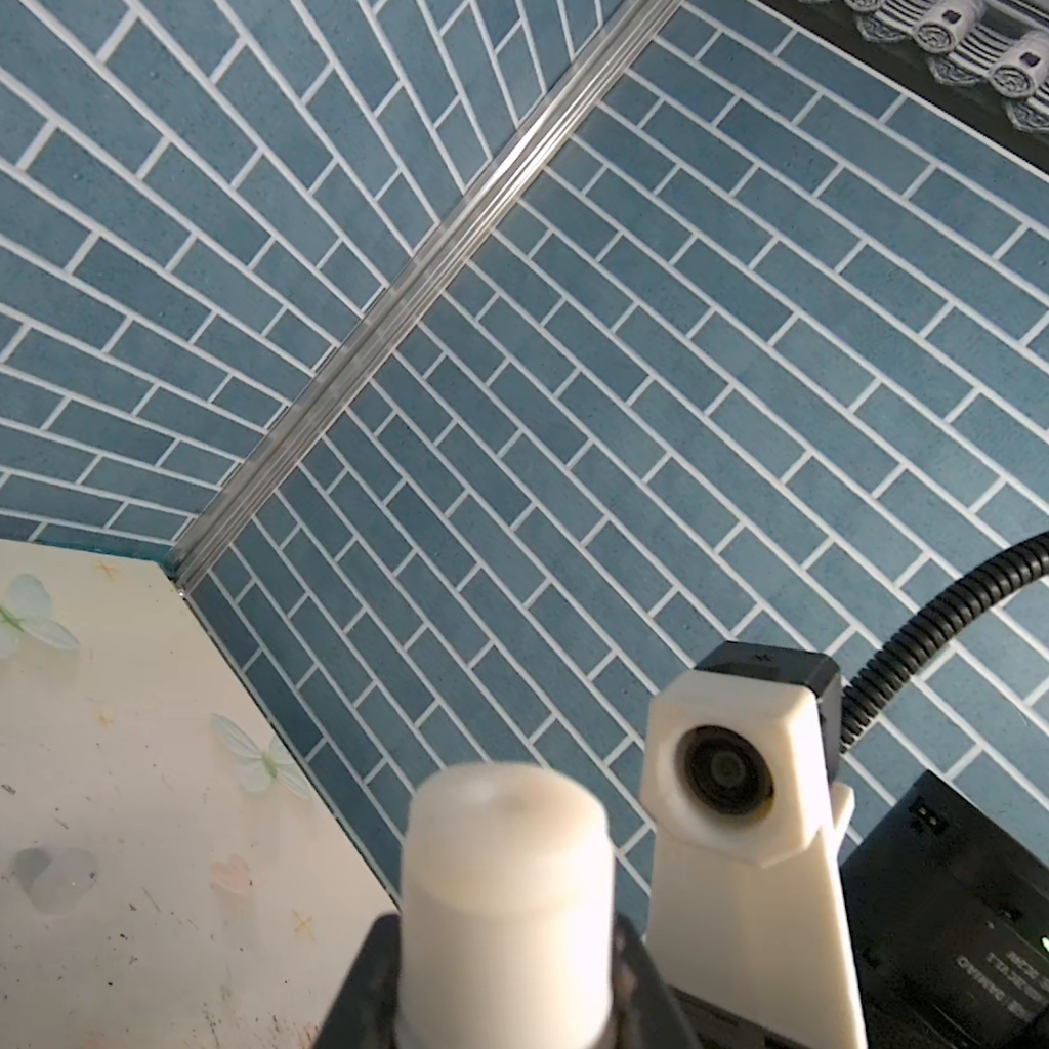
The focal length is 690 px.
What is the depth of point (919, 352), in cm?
60.9
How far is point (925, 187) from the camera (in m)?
0.62
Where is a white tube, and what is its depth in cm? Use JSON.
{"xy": [505, 865], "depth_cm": 7.0}
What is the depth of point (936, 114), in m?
0.63
